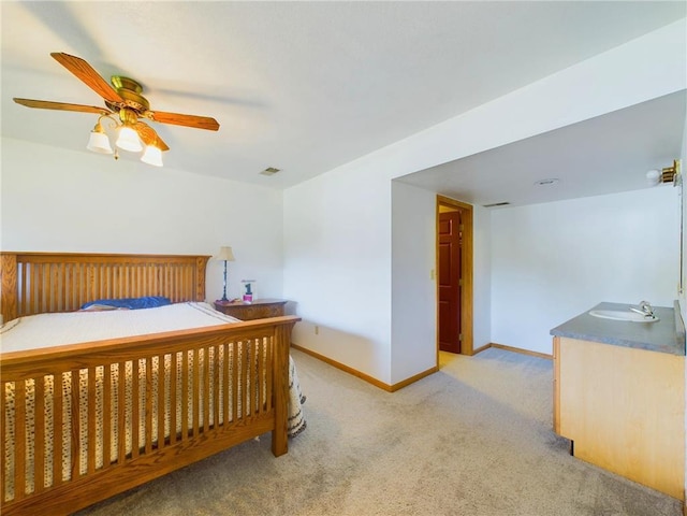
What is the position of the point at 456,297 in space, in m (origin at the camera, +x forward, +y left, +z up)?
(3.89, -1.53, -0.53)

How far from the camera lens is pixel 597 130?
171cm

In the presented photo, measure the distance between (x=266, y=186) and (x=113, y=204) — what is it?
179 cm

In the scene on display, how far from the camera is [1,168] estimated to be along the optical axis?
8.71 ft

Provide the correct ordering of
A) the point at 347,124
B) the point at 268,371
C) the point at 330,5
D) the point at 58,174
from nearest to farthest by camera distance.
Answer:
1. the point at 330,5
2. the point at 268,371
3. the point at 347,124
4. the point at 58,174

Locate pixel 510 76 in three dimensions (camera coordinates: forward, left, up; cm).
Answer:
(169, -98, 106)

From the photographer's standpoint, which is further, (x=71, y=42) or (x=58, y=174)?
(x=58, y=174)

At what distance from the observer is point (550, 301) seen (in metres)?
3.63

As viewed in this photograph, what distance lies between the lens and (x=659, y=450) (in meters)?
1.56

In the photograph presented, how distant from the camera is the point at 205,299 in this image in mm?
3627

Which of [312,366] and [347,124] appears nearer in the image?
[347,124]

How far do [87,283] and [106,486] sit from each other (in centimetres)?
238

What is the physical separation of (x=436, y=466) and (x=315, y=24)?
2459mm

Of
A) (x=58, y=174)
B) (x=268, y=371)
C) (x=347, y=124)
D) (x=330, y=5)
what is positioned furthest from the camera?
(x=58, y=174)

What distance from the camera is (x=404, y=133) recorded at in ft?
7.98

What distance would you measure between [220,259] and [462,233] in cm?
318

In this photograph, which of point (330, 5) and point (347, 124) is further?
point (347, 124)

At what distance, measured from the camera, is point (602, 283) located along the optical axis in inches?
128

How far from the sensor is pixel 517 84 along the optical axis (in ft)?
5.79

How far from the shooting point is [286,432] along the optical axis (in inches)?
72.2

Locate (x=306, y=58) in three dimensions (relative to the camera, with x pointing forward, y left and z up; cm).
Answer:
(155, 20, 107)

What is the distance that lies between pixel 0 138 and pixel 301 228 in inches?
117

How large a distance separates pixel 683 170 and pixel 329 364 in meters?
3.33
